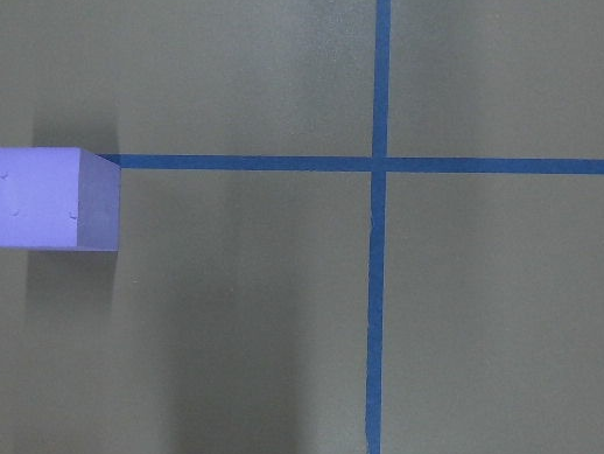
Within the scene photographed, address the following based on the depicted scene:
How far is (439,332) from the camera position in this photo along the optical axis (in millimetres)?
358

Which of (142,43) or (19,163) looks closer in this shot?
(19,163)

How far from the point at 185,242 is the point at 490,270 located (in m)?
0.21

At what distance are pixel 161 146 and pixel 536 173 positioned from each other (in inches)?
10.17

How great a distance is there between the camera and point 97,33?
392mm

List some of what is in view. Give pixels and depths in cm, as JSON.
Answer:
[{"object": "purple block", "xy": [47, 198], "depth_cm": 32.2}]

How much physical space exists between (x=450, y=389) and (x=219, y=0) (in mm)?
313

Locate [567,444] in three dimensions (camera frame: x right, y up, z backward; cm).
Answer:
(17.2, -14.1, -34.6)

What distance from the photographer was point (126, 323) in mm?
372

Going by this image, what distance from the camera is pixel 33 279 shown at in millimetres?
380

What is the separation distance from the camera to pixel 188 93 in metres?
0.38

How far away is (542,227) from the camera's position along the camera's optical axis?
35.9cm

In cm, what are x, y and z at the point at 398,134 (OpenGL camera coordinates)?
(6.6, 6.3, -37.0)

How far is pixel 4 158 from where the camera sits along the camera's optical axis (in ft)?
1.07

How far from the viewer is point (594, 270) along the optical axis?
0.35 metres

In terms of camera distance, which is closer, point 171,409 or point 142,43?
point 171,409

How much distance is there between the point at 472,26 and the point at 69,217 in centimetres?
29.3

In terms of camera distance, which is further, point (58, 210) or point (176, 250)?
point (176, 250)
